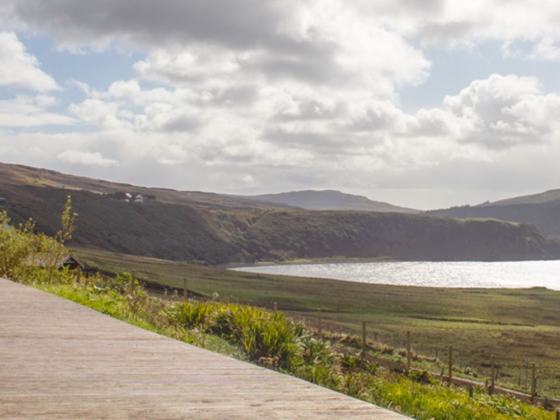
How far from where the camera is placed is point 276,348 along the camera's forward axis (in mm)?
8265

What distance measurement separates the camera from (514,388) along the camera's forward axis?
116ft

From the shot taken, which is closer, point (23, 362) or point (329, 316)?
point (23, 362)

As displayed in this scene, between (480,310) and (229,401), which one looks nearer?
(229,401)

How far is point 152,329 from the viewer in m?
7.81

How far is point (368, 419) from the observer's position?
3.21 meters

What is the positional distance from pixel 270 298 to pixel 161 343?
7064 cm

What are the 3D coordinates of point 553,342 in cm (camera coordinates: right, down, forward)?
(1983, 954, 5975)

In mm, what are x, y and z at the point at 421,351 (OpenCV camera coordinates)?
(8637, 8557, 50384)

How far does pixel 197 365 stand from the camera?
14.4 ft

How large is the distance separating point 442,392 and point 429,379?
296 inches

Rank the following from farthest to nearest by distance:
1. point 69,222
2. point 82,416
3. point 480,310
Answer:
point 480,310 → point 69,222 → point 82,416

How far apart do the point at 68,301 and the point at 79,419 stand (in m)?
5.08

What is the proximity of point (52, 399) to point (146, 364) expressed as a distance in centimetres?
104

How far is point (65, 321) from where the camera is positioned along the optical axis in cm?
625

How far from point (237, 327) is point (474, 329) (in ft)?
195

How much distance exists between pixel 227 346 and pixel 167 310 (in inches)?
83.0

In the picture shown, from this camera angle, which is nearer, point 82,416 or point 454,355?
point 82,416

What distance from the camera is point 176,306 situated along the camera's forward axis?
9.54 m

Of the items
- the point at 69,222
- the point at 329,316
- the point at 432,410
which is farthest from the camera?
the point at 329,316

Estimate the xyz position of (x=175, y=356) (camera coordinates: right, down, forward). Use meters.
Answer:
(-0.58, 0.82, 4.72)

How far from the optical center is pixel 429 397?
966 cm

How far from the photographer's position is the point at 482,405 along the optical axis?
1519 centimetres
